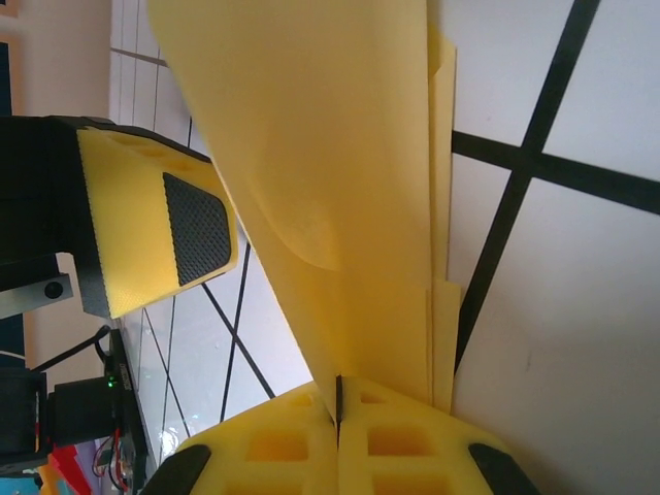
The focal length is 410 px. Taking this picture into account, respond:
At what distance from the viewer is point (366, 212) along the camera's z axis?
0.089 meters

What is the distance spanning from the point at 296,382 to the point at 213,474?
0.076 metres

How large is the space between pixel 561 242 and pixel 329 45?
60mm

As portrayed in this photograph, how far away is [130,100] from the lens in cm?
39.7

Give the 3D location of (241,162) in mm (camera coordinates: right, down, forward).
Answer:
(-20, -21, 93)

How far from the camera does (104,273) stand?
12.6 centimetres

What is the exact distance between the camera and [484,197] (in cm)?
7.3

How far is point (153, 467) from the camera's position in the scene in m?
0.342

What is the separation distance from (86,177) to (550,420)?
13.0 cm

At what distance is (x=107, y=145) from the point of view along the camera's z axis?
4.36 inches

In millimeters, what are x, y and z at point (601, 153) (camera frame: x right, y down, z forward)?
(39, -14, 57)

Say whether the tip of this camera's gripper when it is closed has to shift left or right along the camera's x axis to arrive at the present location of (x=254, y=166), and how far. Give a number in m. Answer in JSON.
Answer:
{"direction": "left", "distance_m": 0.020}

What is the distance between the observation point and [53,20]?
0.507 metres

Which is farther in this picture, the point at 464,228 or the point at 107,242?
the point at 107,242

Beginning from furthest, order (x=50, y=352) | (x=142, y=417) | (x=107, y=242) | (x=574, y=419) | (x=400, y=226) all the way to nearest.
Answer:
(x=50, y=352)
(x=142, y=417)
(x=107, y=242)
(x=400, y=226)
(x=574, y=419)

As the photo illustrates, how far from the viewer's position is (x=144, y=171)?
0.105m

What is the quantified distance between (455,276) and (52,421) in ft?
1.471

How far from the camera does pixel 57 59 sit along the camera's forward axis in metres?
0.523

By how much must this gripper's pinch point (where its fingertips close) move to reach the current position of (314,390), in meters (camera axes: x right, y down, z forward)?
(-0.005, -0.006, -0.009)

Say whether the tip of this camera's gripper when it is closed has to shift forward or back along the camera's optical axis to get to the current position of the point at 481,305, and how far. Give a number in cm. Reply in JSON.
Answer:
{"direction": "back", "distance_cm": 1.9}

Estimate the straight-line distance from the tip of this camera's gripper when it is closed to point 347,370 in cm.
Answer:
0.7

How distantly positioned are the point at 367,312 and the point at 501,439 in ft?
0.116

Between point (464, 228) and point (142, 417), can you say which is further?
point (142, 417)

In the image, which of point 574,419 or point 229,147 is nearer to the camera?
point 574,419

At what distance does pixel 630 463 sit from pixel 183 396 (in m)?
0.245

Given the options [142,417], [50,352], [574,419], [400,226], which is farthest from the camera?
[50,352]

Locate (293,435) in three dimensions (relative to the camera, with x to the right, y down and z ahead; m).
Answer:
(-0.006, 0.032, 0.071)
